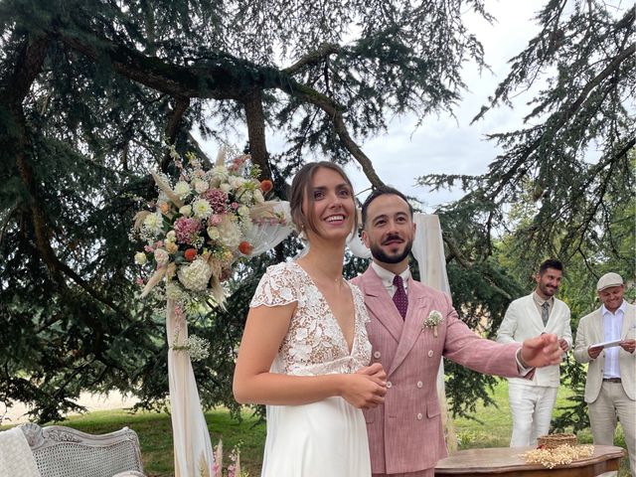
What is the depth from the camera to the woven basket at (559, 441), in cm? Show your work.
Opposite edges: (537, 442), (577, 438)
True size across the line of sight ~ 26.4 cm
Apparent size = sqrt((577 - 537)**2 + (442 - 438)**2) = 40 px
Focal length ~ 660 px
Distance = focal length * true size / apparent size = 660 * 26.4 / 40 = 435.6 cm
